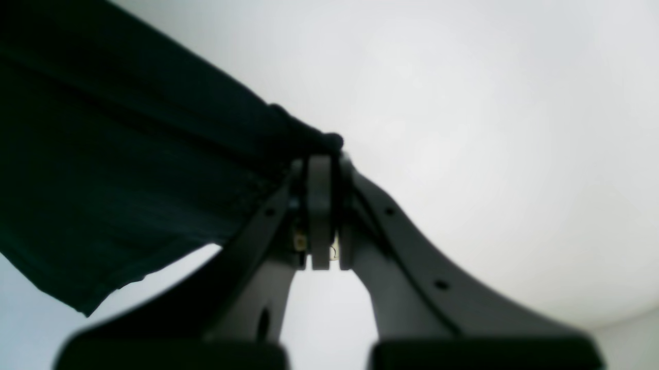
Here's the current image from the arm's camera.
Question: Estimate the real-world distance between point (440, 302) and point (246, 256). [centimeters] Round it.
Answer: around 4cm

Question: What's the camera's distance to point (440, 309)? [centimeters] Round it.
Answer: around 5cm

Question: How much distance separates the camera from point (466, 319)? [centimeters] Round it.
Answer: around 5cm

